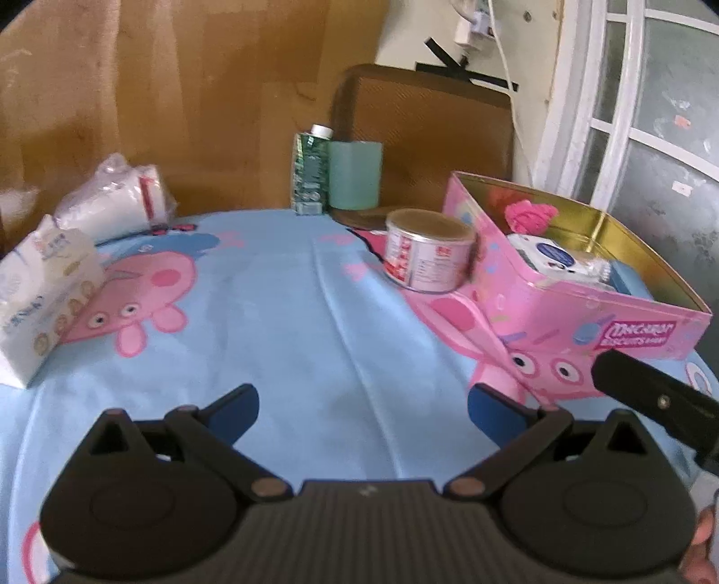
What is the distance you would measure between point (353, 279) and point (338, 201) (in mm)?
202

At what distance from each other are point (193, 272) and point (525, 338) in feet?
0.959

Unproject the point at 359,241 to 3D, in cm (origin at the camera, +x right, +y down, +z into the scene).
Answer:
(-0.9, -7.2, 36.3)

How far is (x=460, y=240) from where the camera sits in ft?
0.889

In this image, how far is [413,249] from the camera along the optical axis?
0.276 metres

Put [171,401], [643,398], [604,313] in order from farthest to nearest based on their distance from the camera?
[604,313], [171,401], [643,398]

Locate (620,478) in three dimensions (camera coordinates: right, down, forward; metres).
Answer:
(0.054, 0.037, 0.049)

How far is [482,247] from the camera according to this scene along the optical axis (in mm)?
294

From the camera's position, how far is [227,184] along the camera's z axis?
0.453m

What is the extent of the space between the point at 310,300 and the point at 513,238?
0.239 meters

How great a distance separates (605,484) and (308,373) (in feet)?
0.581

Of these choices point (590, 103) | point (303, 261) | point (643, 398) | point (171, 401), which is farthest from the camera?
point (590, 103)

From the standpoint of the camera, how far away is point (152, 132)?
363mm

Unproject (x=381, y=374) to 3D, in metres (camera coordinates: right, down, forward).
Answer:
(0.009, 0.042, 0.207)

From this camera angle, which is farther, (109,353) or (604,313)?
(604,313)

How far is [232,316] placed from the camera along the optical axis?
23.8 centimetres

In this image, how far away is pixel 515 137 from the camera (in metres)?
0.563

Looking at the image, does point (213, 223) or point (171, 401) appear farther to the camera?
point (213, 223)

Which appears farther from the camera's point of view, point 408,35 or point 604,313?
point 408,35

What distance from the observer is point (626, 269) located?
336 mm

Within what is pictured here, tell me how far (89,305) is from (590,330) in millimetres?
429

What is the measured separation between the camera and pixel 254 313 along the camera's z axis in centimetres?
24.4

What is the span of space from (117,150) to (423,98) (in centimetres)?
48.4
